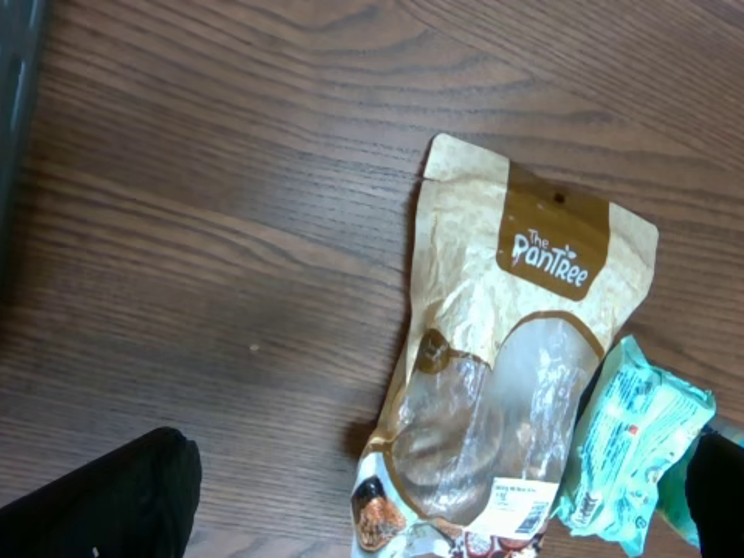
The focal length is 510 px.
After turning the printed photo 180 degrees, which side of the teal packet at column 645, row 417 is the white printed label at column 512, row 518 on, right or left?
right
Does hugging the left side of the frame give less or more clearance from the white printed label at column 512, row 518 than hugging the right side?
more
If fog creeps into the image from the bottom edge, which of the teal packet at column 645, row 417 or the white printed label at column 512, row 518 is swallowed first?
the white printed label
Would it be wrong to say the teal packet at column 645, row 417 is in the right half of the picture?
no
